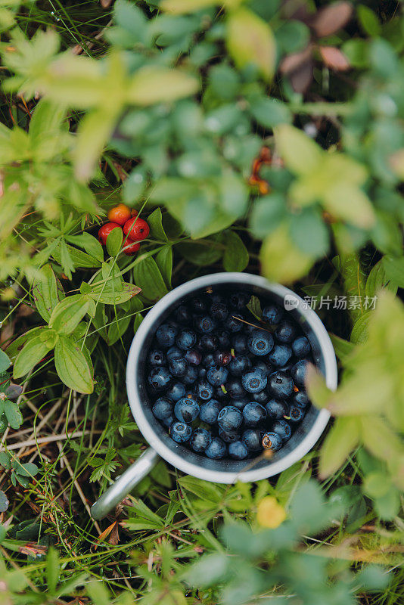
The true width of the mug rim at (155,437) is 8.5 cm.
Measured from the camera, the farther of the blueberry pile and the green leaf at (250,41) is the blueberry pile.
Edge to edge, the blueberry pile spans 7.1 cm.
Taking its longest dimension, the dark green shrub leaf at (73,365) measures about 2.5 cm.
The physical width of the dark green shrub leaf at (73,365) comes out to 1.3 cm.
